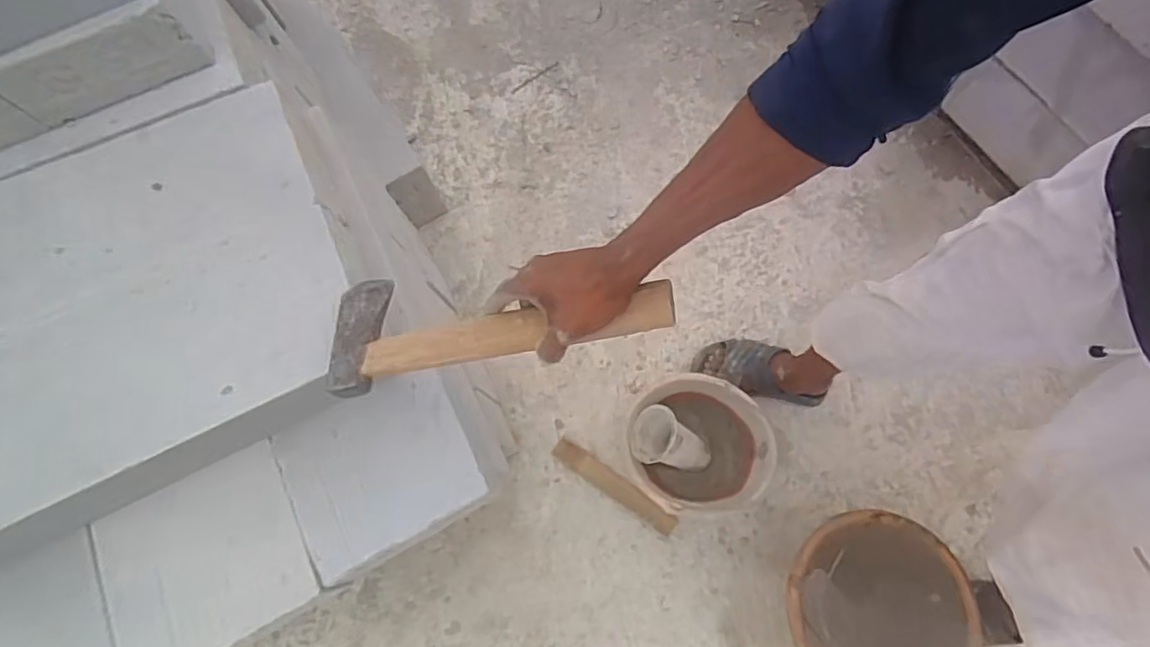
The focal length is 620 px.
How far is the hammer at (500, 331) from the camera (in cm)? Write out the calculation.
Edges: (329, 356), (670, 282)
Real size across the view ≈ 32.2 cm
Apparent size = √((670 − 329)² + (356 − 282)²) = 349 px
Distance from the camera = focal length × real size / apparent size = 620 × 32.2 / 349 = 57.2 cm
